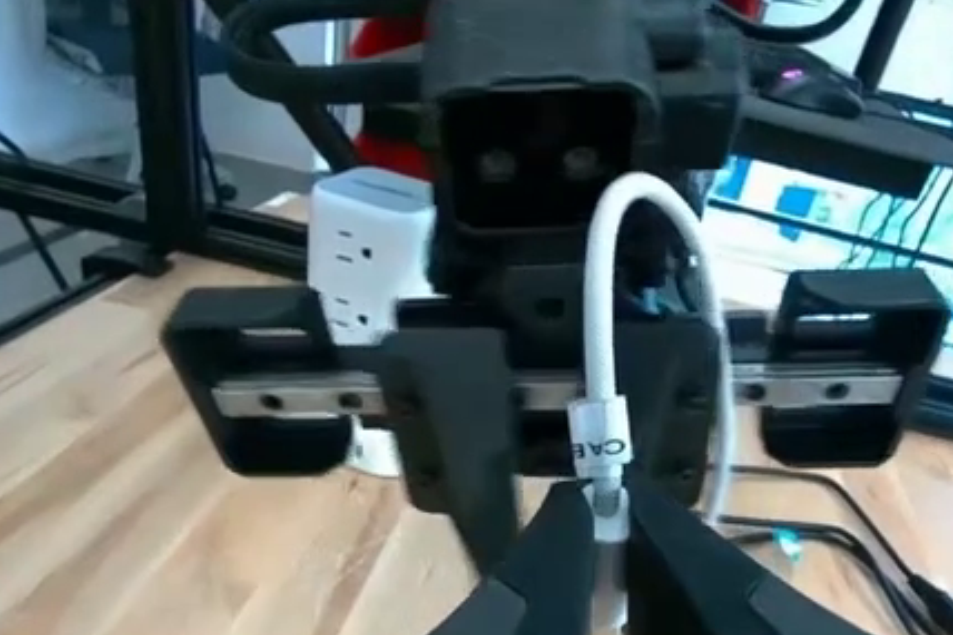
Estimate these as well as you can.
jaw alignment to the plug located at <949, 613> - 20.1 cm right, 18.2 cm down.
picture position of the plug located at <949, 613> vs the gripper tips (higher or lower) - Lower.
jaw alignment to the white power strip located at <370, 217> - 9.3 cm left, 1.4 cm up.
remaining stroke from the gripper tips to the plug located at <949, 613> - 21.4 cm.
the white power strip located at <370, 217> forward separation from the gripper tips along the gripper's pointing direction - 25.7 cm.
